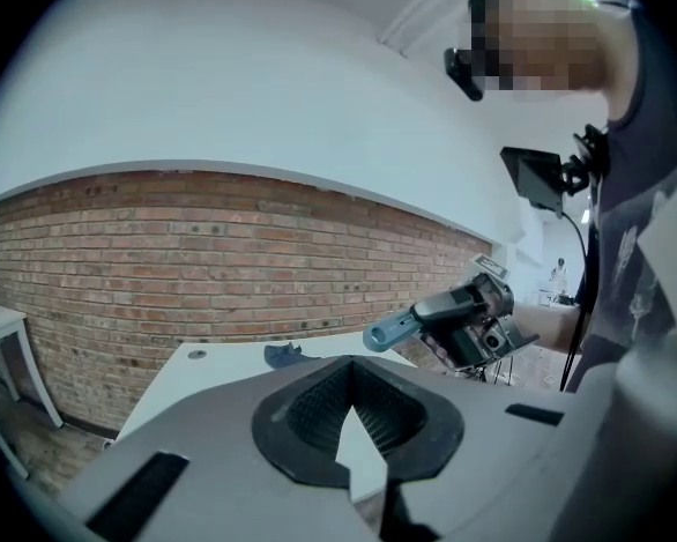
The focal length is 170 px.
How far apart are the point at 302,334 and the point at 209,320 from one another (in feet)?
1.32

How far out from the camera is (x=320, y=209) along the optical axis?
77.0 centimetres

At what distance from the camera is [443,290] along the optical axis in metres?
1.20

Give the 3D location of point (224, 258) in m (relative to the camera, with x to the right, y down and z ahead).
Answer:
(-0.449, -0.050, 0.621)

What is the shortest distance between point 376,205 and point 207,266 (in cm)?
84.2

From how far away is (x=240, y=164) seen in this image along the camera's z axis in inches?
20.04

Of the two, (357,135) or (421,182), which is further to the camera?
(421,182)

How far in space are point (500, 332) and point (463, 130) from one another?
5.688ft

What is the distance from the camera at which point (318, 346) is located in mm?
636

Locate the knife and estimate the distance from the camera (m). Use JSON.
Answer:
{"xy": [397, 329], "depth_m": 0.173}

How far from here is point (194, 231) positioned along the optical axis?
56.3 cm

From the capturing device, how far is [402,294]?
1.02 meters

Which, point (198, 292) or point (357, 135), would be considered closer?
point (198, 292)

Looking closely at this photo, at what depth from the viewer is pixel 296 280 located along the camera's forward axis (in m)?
0.75

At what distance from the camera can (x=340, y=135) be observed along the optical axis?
0.63 metres

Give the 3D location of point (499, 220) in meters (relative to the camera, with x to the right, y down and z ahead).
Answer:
(1.651, -0.531, 1.347)

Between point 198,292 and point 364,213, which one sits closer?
point 198,292

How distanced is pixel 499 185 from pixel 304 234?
2.09 metres
